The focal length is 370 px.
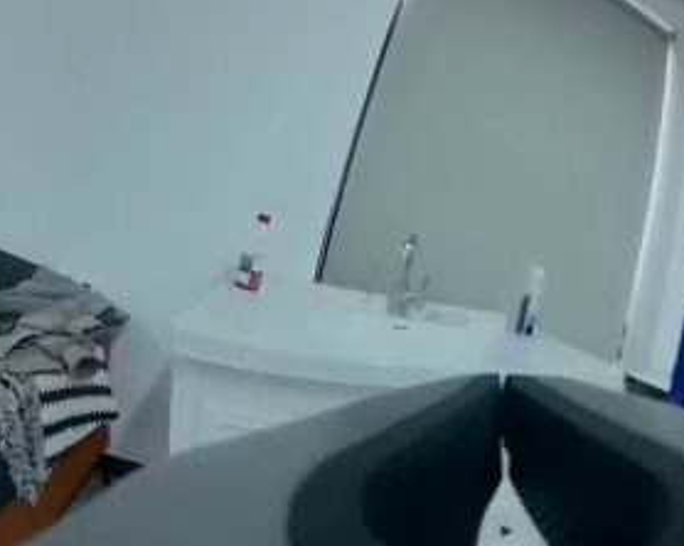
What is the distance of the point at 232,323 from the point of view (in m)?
0.769

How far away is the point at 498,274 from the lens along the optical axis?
1408 mm

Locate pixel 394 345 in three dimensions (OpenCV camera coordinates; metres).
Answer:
(0.111, 0.163, 0.846)

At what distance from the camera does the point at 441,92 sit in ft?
4.155

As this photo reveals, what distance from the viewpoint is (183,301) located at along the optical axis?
119.4 centimetres

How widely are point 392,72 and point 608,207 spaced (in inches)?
46.30

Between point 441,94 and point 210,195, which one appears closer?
point 210,195

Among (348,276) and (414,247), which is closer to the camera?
(414,247)

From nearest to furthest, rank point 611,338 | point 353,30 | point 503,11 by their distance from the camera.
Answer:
point 353,30 < point 503,11 < point 611,338

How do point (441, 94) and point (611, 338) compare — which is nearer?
point (441, 94)

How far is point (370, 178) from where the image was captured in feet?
4.314

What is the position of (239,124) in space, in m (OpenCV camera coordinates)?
(-0.326, -0.428, 1.114)

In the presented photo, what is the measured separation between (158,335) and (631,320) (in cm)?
197.9

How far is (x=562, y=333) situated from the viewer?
1488 mm

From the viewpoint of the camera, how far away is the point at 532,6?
120.8 centimetres

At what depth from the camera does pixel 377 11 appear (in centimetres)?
106.9

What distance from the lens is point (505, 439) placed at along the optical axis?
0.339 feet

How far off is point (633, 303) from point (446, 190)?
3.838 feet

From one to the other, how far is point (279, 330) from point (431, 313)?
0.544 meters

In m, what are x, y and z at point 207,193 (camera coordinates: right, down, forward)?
(-0.405, -0.222, 1.144)

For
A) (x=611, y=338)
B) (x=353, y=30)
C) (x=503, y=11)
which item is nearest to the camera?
(x=353, y=30)

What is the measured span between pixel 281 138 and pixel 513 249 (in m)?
0.966

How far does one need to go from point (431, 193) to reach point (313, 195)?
0.451 meters
